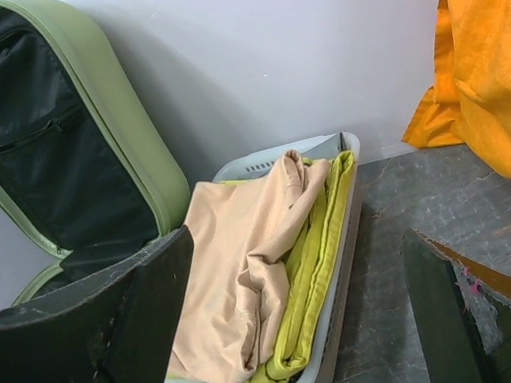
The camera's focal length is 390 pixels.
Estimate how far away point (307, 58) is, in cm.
54.2
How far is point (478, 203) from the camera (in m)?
0.48
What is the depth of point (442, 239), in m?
0.47
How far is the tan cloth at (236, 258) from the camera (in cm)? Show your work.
Real span ≈ 26.0 cm
Opposite edges: (199, 379), (262, 178)
Apparent span = √((262 - 199)² + (379 - 178)²) = 211 px
Distance from the camera = focal length · real span / apparent span = 390 · 26.0 / 211 = 48.1 cm
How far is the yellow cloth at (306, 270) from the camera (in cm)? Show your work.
Real span ≈ 4.8 cm
Opposite edges: (286, 264), (330, 278)
Apparent span = √((330 - 286)² + (278 - 264)²) = 46 px
Distance from the camera = focal length · real span / apparent span = 390 · 4.8 / 46 = 40.7 cm
